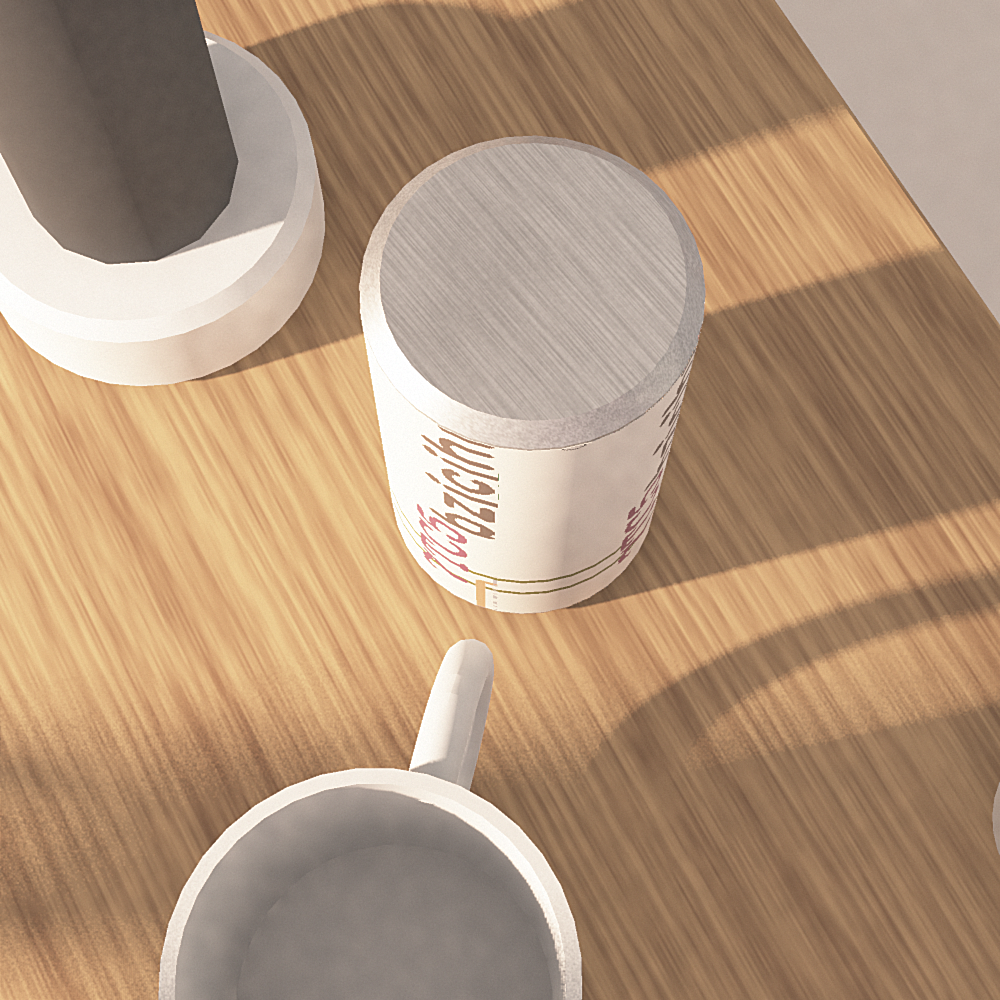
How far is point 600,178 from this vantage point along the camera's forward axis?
13.46 inches

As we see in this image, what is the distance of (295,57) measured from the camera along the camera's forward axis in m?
0.49

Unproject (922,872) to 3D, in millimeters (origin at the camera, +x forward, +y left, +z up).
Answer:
(419, -100, -88)

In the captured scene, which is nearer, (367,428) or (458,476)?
(458,476)

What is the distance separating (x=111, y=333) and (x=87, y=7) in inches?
4.18

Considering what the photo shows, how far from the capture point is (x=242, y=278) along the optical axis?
1.416ft

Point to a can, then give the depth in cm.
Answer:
(529, 364), 32.9 cm

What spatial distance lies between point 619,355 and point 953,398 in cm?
16.0

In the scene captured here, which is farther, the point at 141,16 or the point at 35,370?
the point at 35,370

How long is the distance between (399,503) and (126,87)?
111 mm

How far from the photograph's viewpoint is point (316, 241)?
458mm

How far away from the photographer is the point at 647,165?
481 millimetres

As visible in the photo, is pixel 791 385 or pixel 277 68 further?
pixel 277 68

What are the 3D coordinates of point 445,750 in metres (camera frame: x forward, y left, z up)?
(0.353, 0.011, -0.050)

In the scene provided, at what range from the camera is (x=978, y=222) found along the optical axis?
1.51m

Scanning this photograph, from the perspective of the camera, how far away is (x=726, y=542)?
17.56 inches

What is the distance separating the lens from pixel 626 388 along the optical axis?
0.33m

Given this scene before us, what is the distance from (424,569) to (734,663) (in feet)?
0.26
